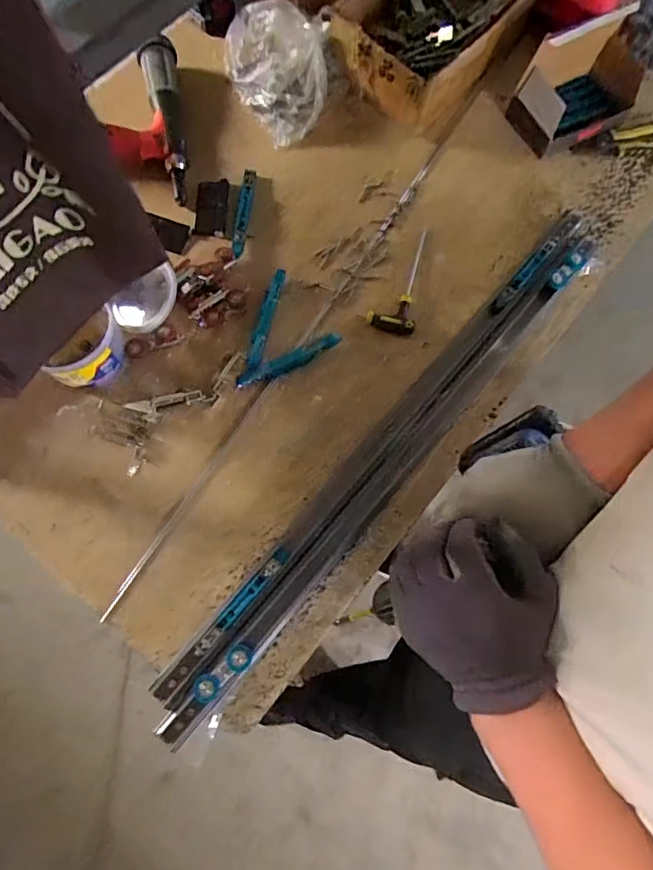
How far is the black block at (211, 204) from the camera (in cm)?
84.2
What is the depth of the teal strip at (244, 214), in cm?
81.2
